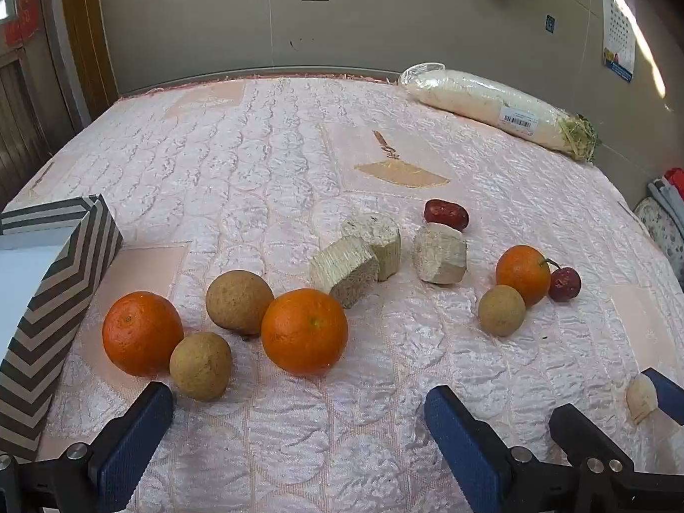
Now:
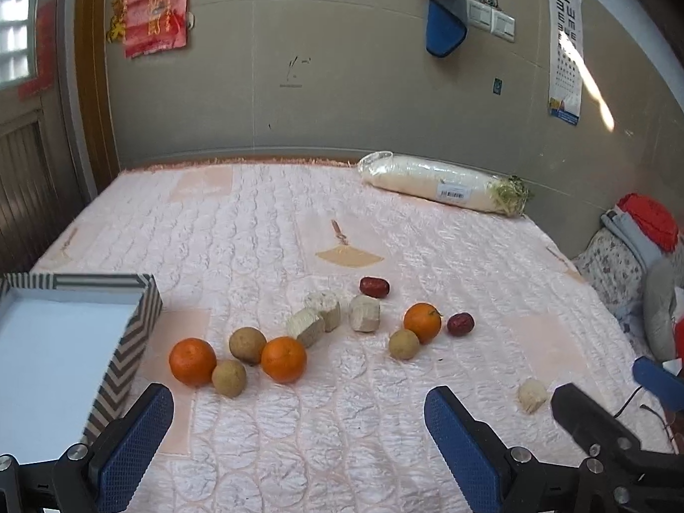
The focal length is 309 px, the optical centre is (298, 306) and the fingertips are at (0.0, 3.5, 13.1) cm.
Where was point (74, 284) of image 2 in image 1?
[19, 224]
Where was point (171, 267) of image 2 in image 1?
[147, 189]
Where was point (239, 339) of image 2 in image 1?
[221, 294]
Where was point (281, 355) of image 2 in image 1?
[298, 329]
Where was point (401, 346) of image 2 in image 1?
[504, 312]
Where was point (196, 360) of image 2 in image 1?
[138, 334]
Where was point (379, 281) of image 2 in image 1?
[454, 206]
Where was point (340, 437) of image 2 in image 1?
[400, 484]
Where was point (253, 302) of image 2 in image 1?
[258, 231]
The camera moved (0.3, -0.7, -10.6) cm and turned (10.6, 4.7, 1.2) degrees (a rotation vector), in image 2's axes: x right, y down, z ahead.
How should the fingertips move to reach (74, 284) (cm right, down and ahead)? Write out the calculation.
Same point in image 1: (19, 224)
Lens distortion: too large to triangulate
Depth by eye ≈ 25.4 cm
Right of the camera ≈ -22.8 cm
Down from the camera ≈ -2.2 cm
From the fingertips = (right, down, depth) − fingertips = (-22.8, -2.2, 25.4) − (0.0, 3.5, 13.1) = (-22.8, -5.7, 12.3) cm
Between the fingers? no
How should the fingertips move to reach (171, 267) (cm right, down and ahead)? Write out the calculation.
Same point in image 1: (147, 189)
Lens distortion: too large to triangulate
Depth by eye ≈ 31.3 cm
Right of the camera ≈ -13.7 cm
Down from the camera ≈ -4.2 cm
From the fingertips = (right, down, depth) − fingertips = (-13.7, -4.2, 31.3) − (0.0, 3.5, 13.1) = (-13.7, -7.7, 18.2) cm
Between the fingers? no
